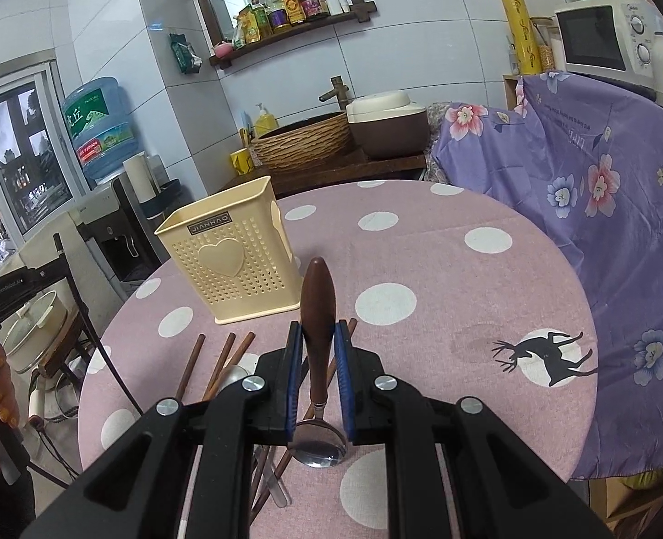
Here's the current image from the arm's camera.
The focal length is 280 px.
the spot at pixel (118, 214)/the wooden-handled spoon at (318, 310) farther from lens ... spot at pixel (118, 214)
the spot at pixel (443, 284) z distance from camera (cm) ... 31.6
extra depth of the spot at pixel (113, 240) over the spot at pixel (324, 317) (cm) ... 77.2
camera-to-spot at pixel (101, 135) distance (cm) ... 66.7
nearer the camera, the spot at pixel (103, 339) or the spot at pixel (119, 414) ... spot at pixel (119, 414)
